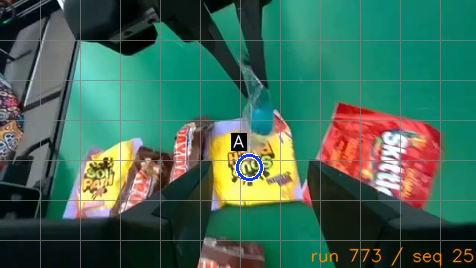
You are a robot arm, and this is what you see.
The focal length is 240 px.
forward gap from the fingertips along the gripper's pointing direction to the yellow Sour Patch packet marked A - 7.9 centimetres
